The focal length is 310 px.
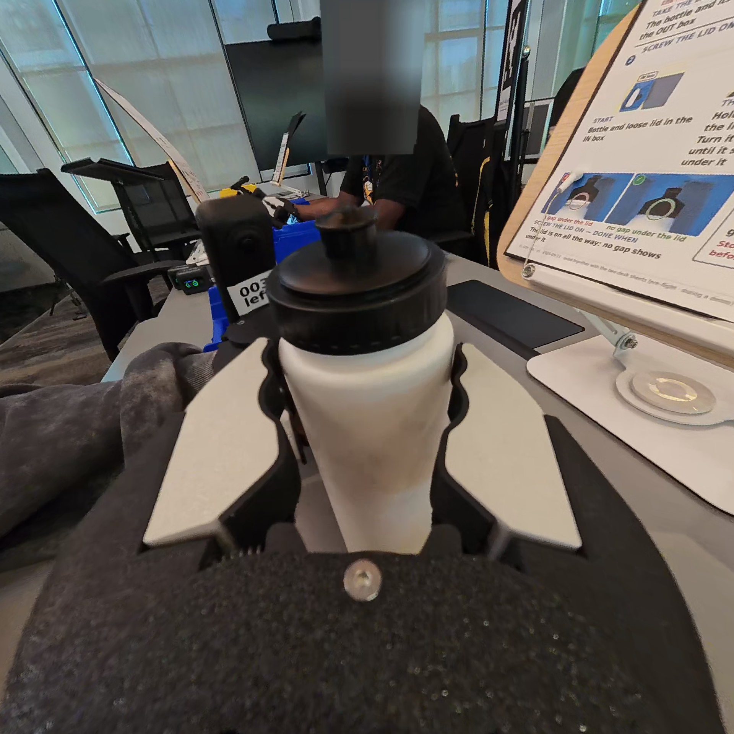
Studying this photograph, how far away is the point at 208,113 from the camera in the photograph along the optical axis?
3.97 metres

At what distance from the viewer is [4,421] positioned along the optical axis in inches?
10.55

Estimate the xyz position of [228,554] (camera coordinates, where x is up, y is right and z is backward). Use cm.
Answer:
(-3.8, -2.8, -6.2)

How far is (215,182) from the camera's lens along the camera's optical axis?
4331 mm

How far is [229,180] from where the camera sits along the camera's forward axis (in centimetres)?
436.4

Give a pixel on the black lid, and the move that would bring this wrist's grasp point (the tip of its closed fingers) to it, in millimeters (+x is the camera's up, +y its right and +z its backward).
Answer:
(355, 292), offset (9, -3, 61)

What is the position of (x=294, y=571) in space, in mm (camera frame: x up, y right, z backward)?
(-33, -12, -50)

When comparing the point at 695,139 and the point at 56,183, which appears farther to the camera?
the point at 56,183

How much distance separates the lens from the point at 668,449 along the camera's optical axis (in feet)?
0.85

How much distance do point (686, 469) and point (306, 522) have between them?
0.31 meters

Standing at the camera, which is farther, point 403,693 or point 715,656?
point 715,656

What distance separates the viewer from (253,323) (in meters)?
0.23

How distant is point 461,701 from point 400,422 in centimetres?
7.0

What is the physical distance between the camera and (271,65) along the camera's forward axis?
2883 millimetres

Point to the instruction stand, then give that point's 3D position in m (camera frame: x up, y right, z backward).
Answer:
(619, 190), at (0.138, 0.199, -0.242)

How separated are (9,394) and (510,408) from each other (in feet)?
1.52

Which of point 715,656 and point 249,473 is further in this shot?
point 715,656

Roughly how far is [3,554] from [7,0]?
227.32 inches

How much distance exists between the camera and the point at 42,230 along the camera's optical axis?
37.27 inches
